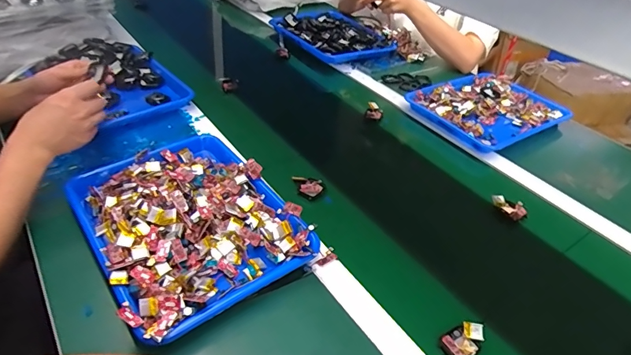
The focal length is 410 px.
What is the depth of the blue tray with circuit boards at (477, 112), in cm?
95.4
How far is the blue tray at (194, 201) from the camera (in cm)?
59.9
